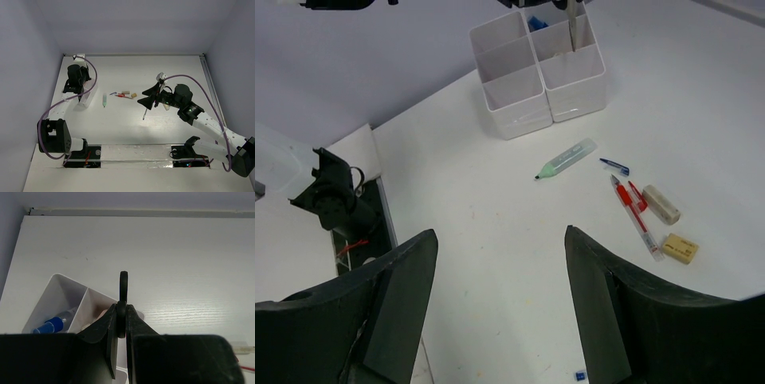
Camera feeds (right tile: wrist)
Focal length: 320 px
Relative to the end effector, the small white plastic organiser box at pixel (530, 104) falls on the right.
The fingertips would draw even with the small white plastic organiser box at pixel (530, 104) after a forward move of 13 in.
